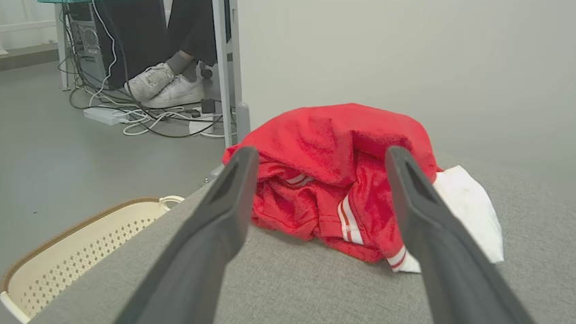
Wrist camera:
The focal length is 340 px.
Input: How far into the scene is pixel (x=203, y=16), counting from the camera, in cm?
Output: It's roughly 156.5 cm from the lens.
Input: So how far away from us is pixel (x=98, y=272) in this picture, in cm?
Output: Roughly 32.3 cm from the viewpoint.
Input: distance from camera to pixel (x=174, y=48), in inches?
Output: About 65.8 in from the camera.
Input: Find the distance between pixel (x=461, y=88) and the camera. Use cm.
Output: Looks like 67.1 cm.
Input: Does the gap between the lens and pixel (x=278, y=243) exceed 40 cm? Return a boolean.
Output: False
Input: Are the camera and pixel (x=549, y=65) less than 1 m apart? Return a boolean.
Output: True
